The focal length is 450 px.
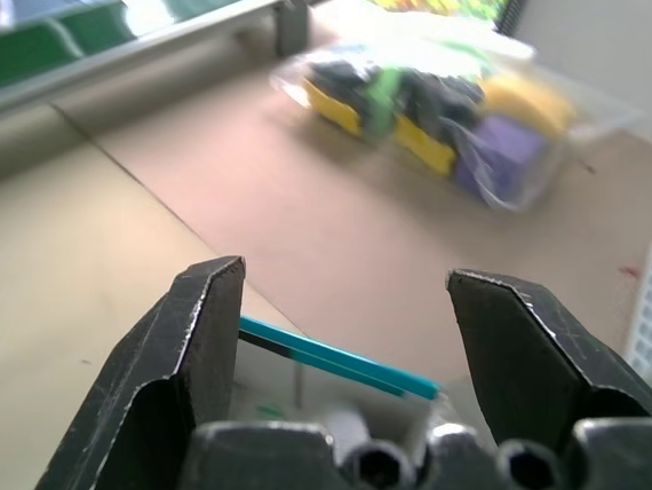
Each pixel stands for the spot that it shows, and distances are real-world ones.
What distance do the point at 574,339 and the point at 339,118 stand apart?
382 mm

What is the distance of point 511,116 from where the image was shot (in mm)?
364

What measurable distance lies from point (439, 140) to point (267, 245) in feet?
0.538

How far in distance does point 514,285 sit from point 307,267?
0.851ft

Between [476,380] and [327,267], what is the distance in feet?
0.804

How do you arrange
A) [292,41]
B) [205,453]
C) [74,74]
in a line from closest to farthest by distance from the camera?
1. [205,453]
2. [74,74]
3. [292,41]

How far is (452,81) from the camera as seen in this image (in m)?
0.372

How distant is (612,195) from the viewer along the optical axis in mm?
401

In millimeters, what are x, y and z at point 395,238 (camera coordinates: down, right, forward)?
(-5, 55, 358)

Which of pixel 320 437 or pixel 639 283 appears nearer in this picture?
pixel 320 437

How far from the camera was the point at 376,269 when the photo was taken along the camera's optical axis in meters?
0.337

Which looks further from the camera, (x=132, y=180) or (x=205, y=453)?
(x=132, y=180)

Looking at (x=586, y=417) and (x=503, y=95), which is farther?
(x=503, y=95)

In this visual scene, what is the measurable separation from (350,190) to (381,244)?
6.2cm

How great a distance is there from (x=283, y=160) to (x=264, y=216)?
0.069 metres

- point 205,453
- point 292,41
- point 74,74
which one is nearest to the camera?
point 205,453

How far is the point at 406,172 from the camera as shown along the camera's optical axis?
1.331 ft

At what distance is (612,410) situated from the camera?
0.061 m

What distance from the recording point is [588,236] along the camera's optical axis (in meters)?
0.368

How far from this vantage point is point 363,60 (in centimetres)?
40.9

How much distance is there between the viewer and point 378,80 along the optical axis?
1.273ft

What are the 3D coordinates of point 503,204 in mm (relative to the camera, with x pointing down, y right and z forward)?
(-32, 142, 363)

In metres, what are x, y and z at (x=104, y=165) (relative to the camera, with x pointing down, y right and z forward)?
(-0.069, -0.190, 0.384)
